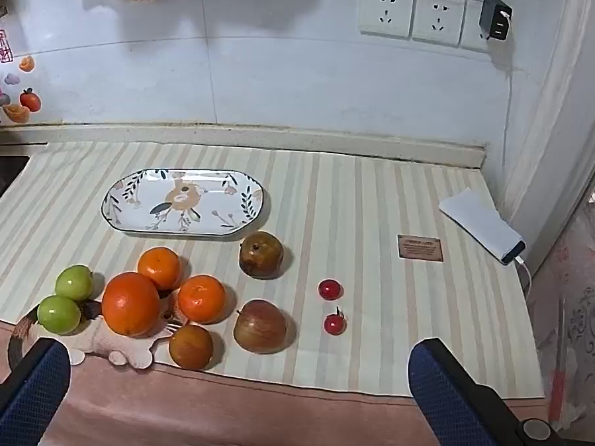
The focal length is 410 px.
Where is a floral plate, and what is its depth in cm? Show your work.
Location: (195, 203)
Endpoints: (103, 199), (262, 205)
Size in the image = sqrt((262 - 103)**2 + (205 - 199)**2) = 159 px
Real size ~ 27.9 cm
Depth = focal length * real size / size in the image = 410 * 27.9 / 159 = 71.9 cm
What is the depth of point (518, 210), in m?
0.627
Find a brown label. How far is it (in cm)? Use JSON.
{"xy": [412, 248], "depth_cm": 60.6}
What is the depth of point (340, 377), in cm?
47.0
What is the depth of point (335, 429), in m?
0.423
